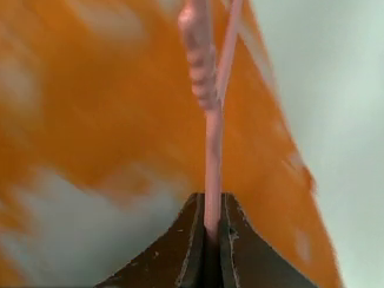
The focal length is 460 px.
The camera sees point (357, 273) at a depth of 48.7cm.
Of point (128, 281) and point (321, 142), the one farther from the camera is point (321, 142).
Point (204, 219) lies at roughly 11.9cm from the camera.
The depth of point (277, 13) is 72.4cm.
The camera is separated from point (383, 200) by 50.0cm.
